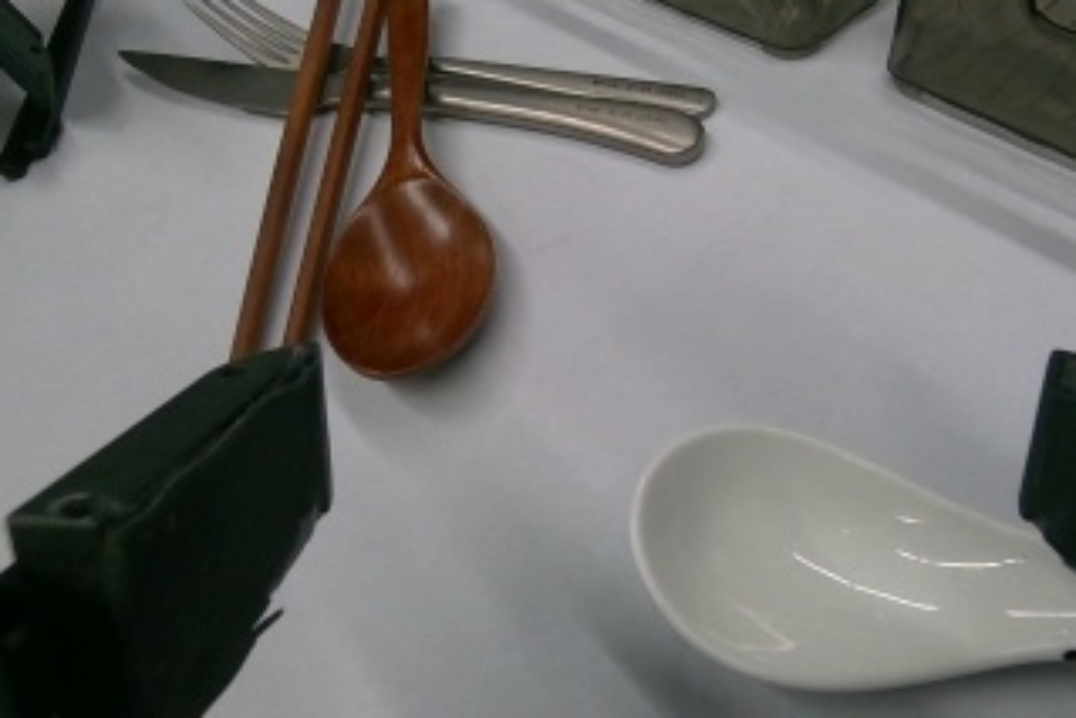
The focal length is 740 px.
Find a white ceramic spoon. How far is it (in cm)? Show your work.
Pixel: (824, 574)
Edges: (638, 498), (1034, 660)
Span in pixels = √((1034 − 638)² + (660 − 498)²) = 428 px
True span ≈ 6.5 cm
Distance from the camera = focal length × true span / span in pixels = 740 × 6.5 / 428 = 11.2 cm
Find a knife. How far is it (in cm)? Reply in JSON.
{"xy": [656, 136], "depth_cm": 20.5}
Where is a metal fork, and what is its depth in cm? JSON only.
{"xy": [264, 35], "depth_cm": 28.3}
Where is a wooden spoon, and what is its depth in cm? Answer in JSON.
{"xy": [409, 278], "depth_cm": 17.0}
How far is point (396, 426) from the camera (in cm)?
16.2
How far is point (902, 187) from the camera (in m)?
0.185
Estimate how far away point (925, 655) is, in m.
0.112
